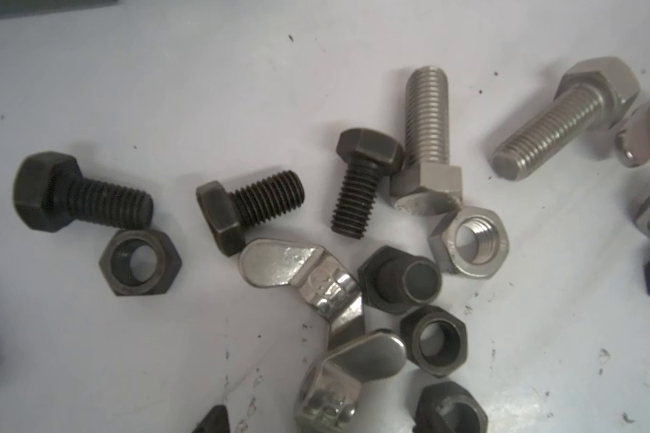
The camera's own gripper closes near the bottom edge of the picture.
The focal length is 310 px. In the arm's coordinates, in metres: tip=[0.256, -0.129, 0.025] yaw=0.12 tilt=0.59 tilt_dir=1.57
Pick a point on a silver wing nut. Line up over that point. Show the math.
Silver wing nut: at (331, 395)
Going straight down, the gripper lands at: (320, 422)
Gap right in the image ≈ 0.003 m
Gap up in the image ≈ 0.009 m
Image right, in the arm's axes = (cos(yaw), sin(yaw)) = (cos(0.12), sin(0.12)) = (0.993, 0.120)
Image up, in the arm's axes = (-sin(yaw), cos(yaw)) = (-0.120, 0.993)
Move = gap right · image right + gap up · image up = 0.003 · (0.993, 0.120) + 0.009 · (-0.120, 0.993) = (0.002, 0.009) m
New position = tip + move = (0.256, -0.129) + (0.002, 0.009) = (0.258, -0.120) m
Length of the move = √(0.002² + 0.009²) = 0.009 m
Lined up before moving (within 0.02 m)? 0.009 < 0.02, so yes
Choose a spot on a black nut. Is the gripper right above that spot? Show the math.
Black nut: at (465, 410)
Going straight down, the gripper lands at: (320, 422)
Gap right in the image ≈ 0.050 m
Gap up in the image ≈ 0.000 m
Image right, in the arm's axes = (cos(yaw), sin(yaw)) = (cos(0.12), sin(0.12)) = (0.993, 0.120)
Image up, in the arm's axes = (-sin(yaw), cos(yaw)) = (-0.120, 0.993)
Move = gap right · image right + gap up · image up = 0.050 · (0.993, 0.120) + 0.000 · (-0.120, 0.993) = (0.050, 0.006) m
New position = tip + move = (0.256, -0.129) + (0.050, 0.006) = (0.306, -0.123) m
Length of the move = √(0.050² + 0.006²) = 0.050 m
Lined up (within 0.02 m)? 0.050 ≥ 0.02, so no
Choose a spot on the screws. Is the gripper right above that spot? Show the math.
Screws: at (78, 195)
Going straight down, the gripper lands at: (320, 422)
Gap right in the image ≈ -0.077 m
Gap up in the image ≈ 0.067 m
Image right, in the arm's axes = (cos(yaw), sin(yaw)) = (cos(0.12), sin(0.12)) = (0.993, 0.120)
Image up, in the arm's axes = (-sin(yaw), cos(yaw)) = (-0.120, 0.993)
Move = gap right · image right + gap up · image up = -0.077 · (0.993, 0.120) + 0.067 · (-0.120, 0.993) = (-0.085, 0.057) m
New position = tip + move = (0.256, -0.129) + (-0.085, 0.057) = (0.171, -0.072) m
Length of the move = √((-0.085)² + 0.057²) = 0.102 m
Lined up (within 0.02 m)? 0.102 ≥ 0.02, so no
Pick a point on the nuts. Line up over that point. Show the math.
Nuts: at (470, 242)
Going straight down, the gripper lands at: (320, 422)
Gap right in the image ≈ 0.060 m
Gap up in the image ≈ 0.056 m
Image right, in the arm's axes = (cos(yaw), sin(yaw)) = (cos(0.12), sin(0.12)) = (0.993, 0.120)
Image up, in the arm's axes = (-sin(yaw), cos(yaw)) = (-0.120, 0.993)
Move = gap right · image right + gap up · image up = 0.060 · (0.993, 0.120) + 0.056 · (-0.120, 0.993) = (0.053, 0.063) m
New position = tip + move = (0.256, -0.129) + (0.053, 0.063) = (0.309, -0.066) m
Length of the move = √(0.053² + 0.063²) = 0.082 m
Lined up before moving (within 0.02 m)? 0.082 ≥ 0.02, so no
